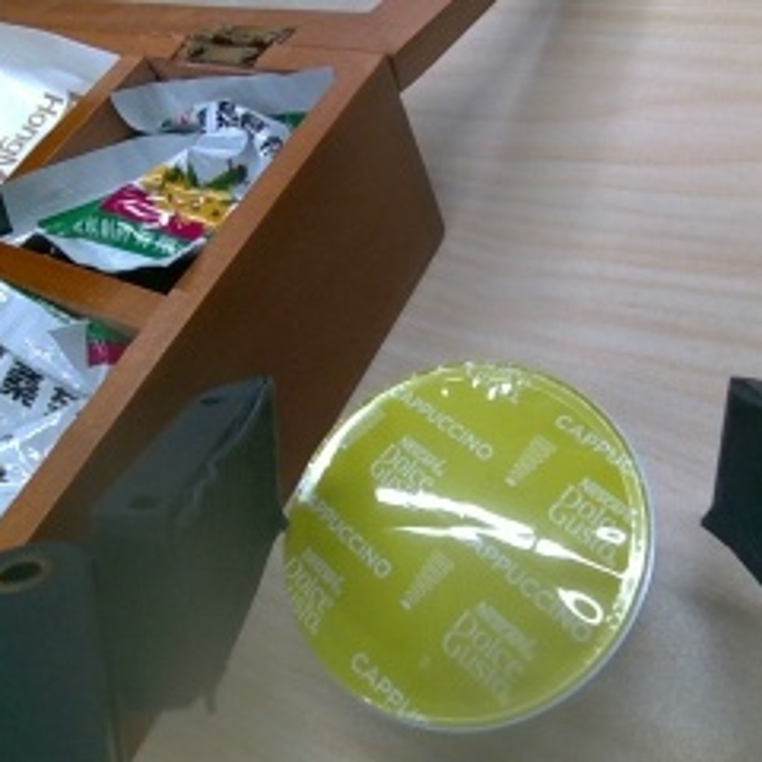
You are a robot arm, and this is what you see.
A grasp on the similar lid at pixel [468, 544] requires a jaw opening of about 4.5 centimetres.
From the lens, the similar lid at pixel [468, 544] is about 8.2 centimetres away.
